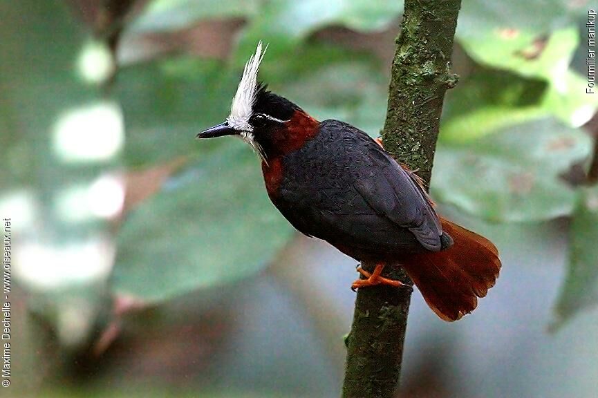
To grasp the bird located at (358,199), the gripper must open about 41 millimetres.
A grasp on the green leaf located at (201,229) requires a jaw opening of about 67 millimetres.
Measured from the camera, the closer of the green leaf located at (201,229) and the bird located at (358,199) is the bird.
